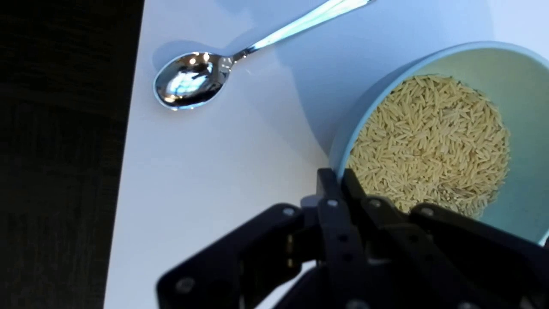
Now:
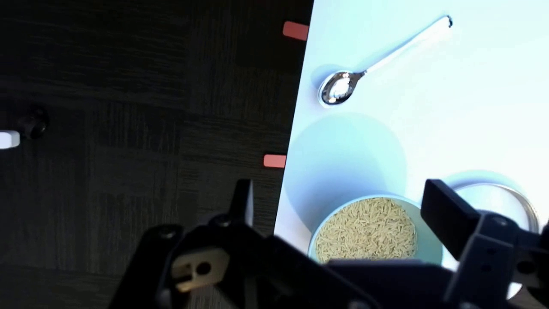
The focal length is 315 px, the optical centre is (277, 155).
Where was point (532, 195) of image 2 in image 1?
hidden
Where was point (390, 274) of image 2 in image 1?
on the gripper
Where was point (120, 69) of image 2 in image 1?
[29, 63]
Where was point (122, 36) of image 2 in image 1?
[33, 24]
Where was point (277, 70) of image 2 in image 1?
hidden
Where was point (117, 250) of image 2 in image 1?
[18, 282]
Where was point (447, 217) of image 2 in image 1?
on the gripper
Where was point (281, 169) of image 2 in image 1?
hidden
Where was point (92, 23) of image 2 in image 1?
out of view
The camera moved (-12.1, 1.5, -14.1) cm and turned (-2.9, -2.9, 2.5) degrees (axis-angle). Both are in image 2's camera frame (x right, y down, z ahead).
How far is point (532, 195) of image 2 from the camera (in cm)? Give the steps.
Match in image 1: hidden, so can't triangulate
Depth by eye ≈ 41.5 cm
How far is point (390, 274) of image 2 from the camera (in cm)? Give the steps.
Match in image 1: it moves with the camera, so can't triangulate
Depth by eye ≈ 9.1 cm
